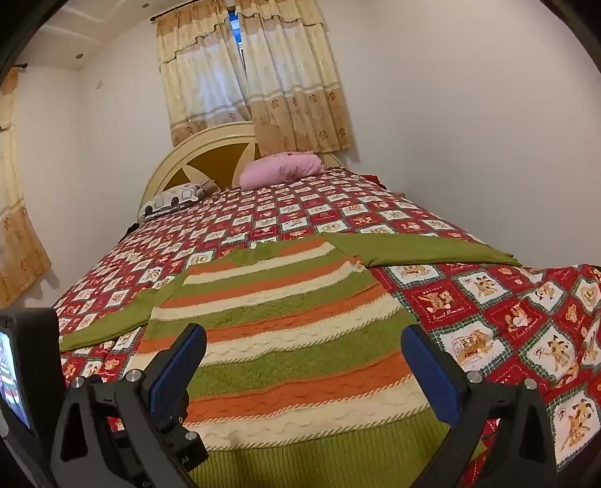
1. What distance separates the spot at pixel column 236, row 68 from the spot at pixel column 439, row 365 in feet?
7.1 feet.
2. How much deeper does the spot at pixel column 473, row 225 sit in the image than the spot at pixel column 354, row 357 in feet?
3.4 feet.
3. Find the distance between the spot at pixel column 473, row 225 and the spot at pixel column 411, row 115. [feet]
3.3 feet.
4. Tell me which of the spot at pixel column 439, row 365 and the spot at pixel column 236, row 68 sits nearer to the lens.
The spot at pixel column 439, row 365.
